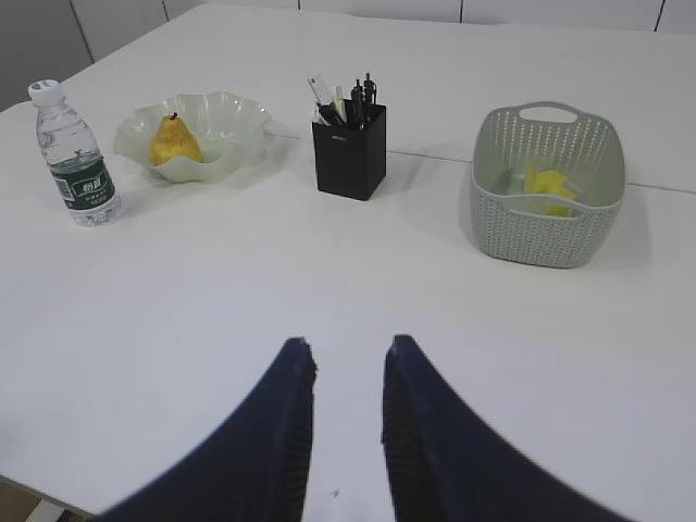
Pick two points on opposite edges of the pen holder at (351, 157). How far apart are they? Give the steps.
Actual span ≈ 9.2 cm
Edges: (315, 152), (385, 152)
Apparent span = 385 - 315 = 70 px
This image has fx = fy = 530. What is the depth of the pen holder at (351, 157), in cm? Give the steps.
Depth = focal length · actual span / apparent span = 530 · 9.2 / 70 = 69.7 cm
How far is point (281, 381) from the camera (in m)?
0.094
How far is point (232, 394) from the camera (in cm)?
47.6
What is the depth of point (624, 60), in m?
0.989
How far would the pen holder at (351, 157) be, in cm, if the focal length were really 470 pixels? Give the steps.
Depth = focal length · actual span / apparent span = 470 · 9.2 / 70 = 61.8 cm
